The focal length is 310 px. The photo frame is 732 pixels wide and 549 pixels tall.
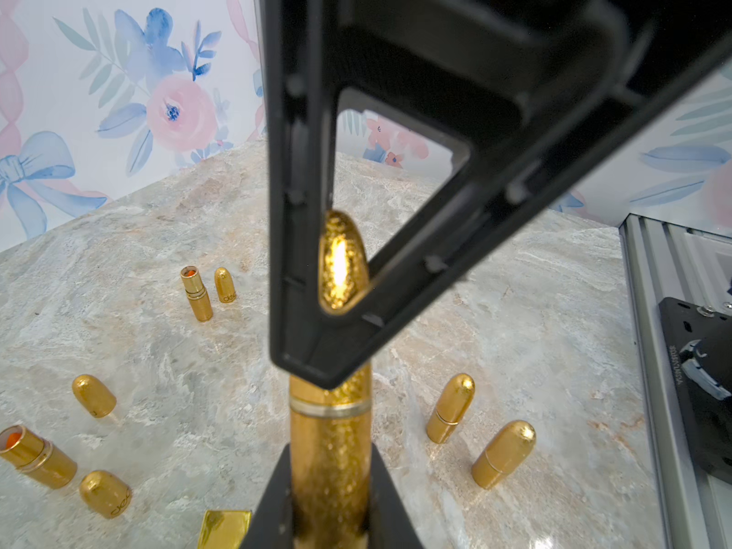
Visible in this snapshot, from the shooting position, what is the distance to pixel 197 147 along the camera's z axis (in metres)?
0.59

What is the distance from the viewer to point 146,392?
0.25 metres

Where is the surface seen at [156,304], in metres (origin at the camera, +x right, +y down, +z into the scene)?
(-0.238, 0.031, 0.323)

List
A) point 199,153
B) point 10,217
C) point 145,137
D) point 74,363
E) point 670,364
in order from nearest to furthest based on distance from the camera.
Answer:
point 74,363, point 670,364, point 10,217, point 145,137, point 199,153

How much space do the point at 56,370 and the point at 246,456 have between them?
0.20m

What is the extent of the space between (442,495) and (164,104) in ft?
2.14

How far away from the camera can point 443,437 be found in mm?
248

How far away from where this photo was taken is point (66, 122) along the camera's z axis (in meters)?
0.39

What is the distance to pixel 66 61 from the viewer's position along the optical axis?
373 millimetres

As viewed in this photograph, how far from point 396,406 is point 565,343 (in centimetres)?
19.8

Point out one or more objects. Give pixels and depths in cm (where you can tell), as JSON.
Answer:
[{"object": "bullet-shaped cap", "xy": [341, 266]}, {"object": "glitter-gold lipstick", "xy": [327, 451], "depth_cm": 6.6}]

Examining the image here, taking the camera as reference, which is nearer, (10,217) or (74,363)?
(74,363)

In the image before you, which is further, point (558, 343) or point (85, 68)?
point (85, 68)

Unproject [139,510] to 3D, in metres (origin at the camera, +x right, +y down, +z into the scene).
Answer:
(-0.158, 0.154, 0.195)

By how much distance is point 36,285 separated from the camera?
32.1 centimetres

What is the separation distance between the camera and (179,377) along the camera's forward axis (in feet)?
0.87

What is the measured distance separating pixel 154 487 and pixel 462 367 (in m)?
0.28

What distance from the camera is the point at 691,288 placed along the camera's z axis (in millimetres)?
428
